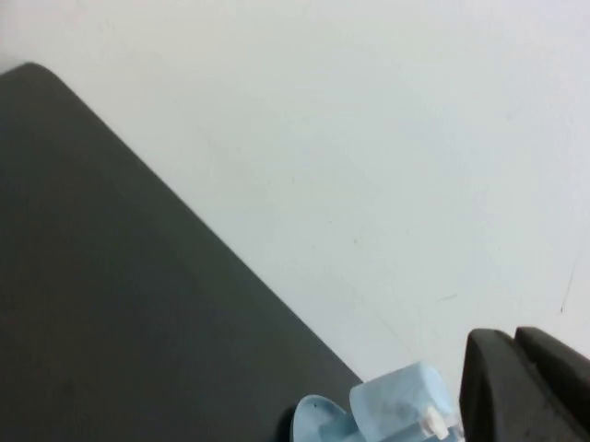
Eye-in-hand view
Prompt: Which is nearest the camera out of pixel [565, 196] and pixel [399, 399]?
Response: pixel [399, 399]

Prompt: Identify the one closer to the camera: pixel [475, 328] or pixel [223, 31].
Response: pixel [223, 31]

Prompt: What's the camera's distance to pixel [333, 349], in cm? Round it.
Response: 85 cm

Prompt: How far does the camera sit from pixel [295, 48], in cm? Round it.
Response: 64 cm

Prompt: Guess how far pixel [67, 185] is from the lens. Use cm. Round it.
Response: 54 cm

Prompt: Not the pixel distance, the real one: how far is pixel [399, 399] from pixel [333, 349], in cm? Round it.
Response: 25 cm

